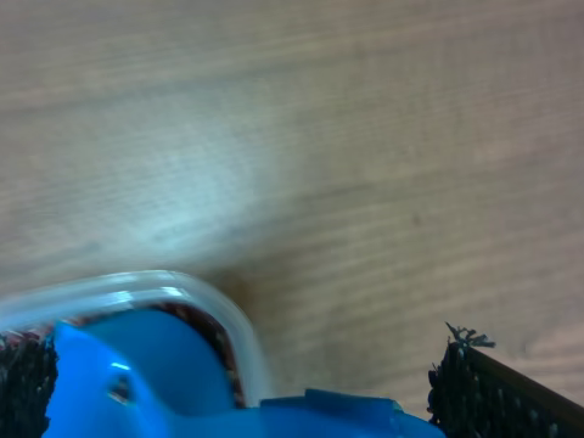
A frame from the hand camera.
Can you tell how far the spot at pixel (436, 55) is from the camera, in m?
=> approx. 0.264 m
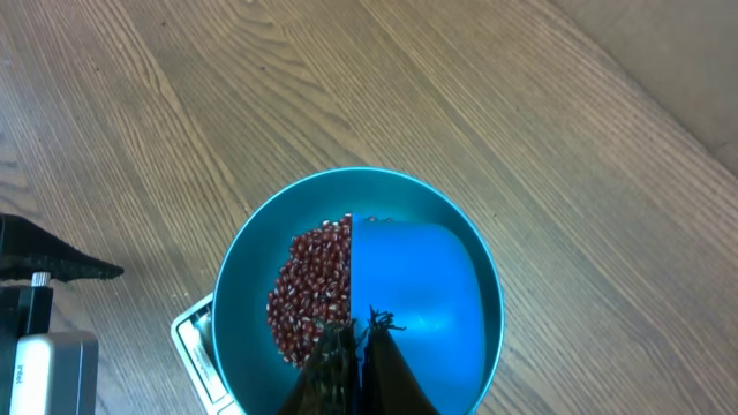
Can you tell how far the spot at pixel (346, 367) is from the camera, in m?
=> approx. 0.069 m
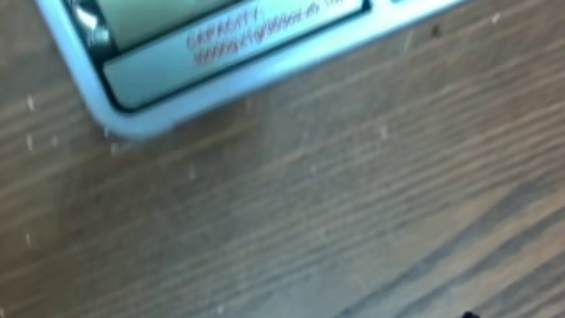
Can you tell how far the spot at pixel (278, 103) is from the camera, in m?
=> approx. 0.161 m
